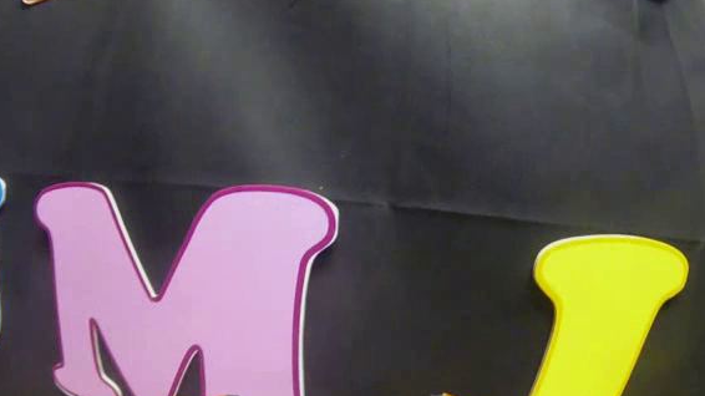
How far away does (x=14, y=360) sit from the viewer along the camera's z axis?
0.363 m

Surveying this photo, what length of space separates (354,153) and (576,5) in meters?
0.278

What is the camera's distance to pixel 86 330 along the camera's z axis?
13.43 inches

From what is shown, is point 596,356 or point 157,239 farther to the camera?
point 157,239

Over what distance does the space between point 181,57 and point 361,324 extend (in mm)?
331

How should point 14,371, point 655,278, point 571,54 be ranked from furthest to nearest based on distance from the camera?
point 14,371
point 571,54
point 655,278

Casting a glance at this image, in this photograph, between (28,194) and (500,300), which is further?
(28,194)

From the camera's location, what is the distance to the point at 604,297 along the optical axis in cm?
27.3

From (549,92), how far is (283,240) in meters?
0.262

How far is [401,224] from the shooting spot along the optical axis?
0.303m

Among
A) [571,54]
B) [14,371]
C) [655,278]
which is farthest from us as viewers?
[14,371]

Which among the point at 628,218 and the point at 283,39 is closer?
the point at 628,218

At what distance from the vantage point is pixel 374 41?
0.322 metres

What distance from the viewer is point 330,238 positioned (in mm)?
310

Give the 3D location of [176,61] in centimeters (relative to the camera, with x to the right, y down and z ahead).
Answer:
(-17.3, -15.9, 35.2)

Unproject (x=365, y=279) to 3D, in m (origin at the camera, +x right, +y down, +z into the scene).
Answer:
(0.011, 0.071, 0.304)

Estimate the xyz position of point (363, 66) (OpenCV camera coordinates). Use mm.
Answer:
(10, -126, 321)

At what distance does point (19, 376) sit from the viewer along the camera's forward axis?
363 mm

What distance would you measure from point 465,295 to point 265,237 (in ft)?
0.548

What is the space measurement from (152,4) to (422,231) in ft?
1.338

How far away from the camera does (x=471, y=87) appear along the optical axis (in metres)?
0.305

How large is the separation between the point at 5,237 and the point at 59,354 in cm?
18.6

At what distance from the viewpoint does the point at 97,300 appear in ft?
1.114
